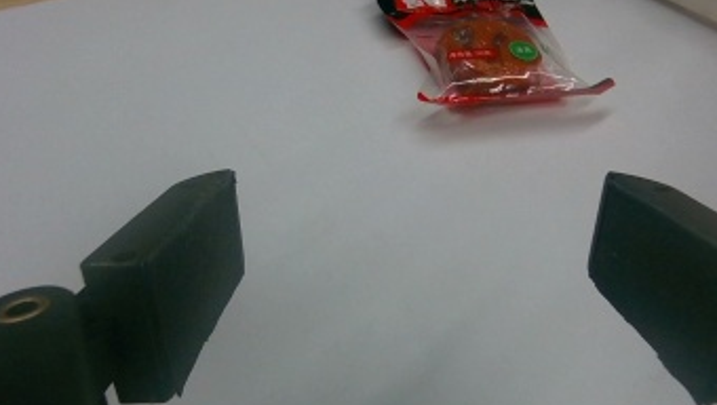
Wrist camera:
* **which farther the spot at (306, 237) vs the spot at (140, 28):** the spot at (140, 28)
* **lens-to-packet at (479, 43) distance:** 0.262 m
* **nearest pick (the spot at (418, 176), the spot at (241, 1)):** the spot at (418, 176)
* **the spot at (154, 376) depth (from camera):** 0.071 m
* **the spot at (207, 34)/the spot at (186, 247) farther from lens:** the spot at (207, 34)
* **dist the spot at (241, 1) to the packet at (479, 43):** 0.164 m
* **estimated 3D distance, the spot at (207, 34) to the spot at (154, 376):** 0.262 m
